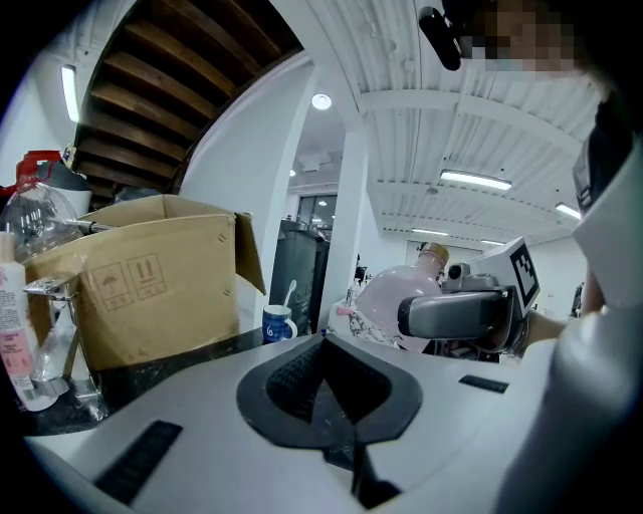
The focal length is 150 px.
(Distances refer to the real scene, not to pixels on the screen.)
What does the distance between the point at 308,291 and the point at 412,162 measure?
2.614 m

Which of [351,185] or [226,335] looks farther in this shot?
[351,185]

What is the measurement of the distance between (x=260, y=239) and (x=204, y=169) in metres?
1.219

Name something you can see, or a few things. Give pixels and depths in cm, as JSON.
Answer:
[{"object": "bottle", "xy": [387, 296], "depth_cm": 12.0}]

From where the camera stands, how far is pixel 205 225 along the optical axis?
0.713 ft

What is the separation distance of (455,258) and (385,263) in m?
2.180

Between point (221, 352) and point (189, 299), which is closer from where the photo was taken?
point (189, 299)

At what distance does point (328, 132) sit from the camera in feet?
7.943

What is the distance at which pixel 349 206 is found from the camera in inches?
55.93

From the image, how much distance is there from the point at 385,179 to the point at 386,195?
0.633 m

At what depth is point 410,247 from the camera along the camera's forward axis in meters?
3.892

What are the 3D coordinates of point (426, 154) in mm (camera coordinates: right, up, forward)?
(1611, 1587, 1757)

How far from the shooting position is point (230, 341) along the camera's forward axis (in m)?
0.320

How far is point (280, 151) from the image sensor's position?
697mm

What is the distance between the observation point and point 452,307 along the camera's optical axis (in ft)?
0.236

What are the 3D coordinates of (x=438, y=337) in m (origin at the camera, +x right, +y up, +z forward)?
(0.072, -0.049, 0.073)

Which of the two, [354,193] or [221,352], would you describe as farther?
[354,193]

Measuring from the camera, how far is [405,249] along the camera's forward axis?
394.3 centimetres
